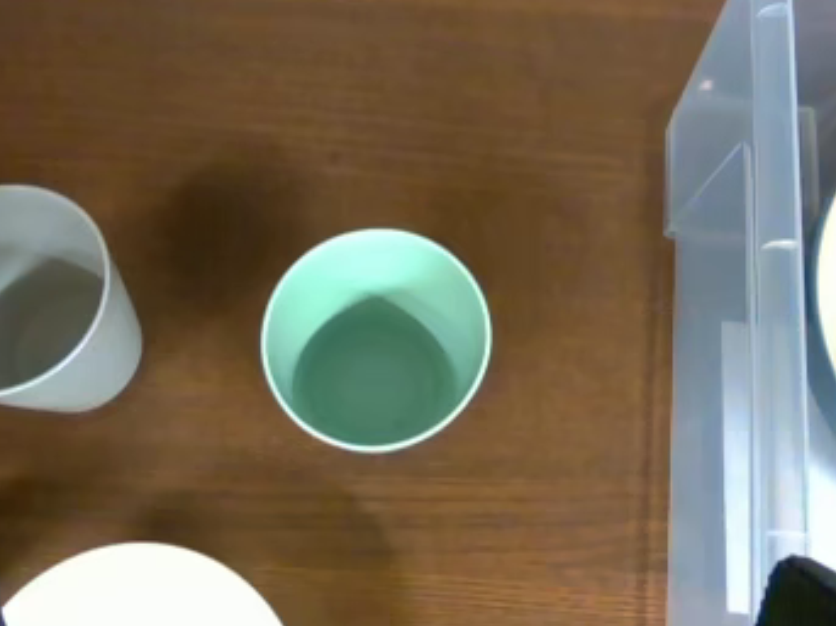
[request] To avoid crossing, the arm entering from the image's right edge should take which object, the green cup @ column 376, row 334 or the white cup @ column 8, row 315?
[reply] the green cup
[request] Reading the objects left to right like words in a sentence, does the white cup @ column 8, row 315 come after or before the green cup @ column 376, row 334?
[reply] before
